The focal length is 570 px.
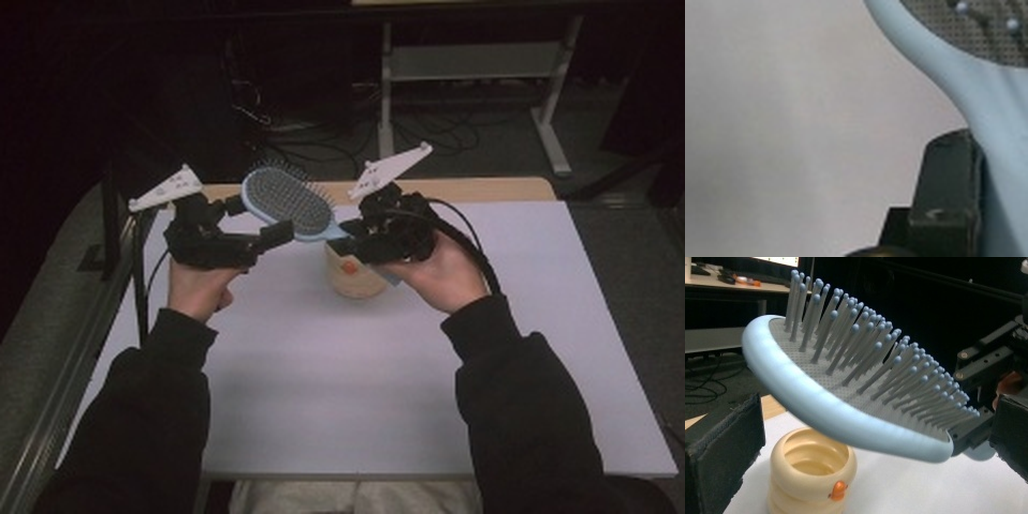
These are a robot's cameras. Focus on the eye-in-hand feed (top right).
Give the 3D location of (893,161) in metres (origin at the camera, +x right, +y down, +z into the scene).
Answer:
(0.024, 0.020, 0.355)

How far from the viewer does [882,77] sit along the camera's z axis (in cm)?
39.4

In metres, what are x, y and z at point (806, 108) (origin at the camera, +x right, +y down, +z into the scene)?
(-0.030, -0.013, 0.383)

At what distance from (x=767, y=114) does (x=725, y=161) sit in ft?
0.132

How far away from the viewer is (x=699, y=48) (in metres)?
0.418

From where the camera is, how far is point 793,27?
1.393 feet

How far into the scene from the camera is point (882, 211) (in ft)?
1.103

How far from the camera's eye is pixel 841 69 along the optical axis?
0.400m

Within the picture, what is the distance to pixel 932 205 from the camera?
7.1cm

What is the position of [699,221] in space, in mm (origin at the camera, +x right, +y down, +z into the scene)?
(-85, 52, 343)

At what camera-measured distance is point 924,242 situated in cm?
6.8

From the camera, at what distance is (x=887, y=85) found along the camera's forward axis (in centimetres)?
39.0

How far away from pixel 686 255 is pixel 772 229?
4.6 cm

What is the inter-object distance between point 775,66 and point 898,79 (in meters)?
0.083

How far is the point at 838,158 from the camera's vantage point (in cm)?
35.9
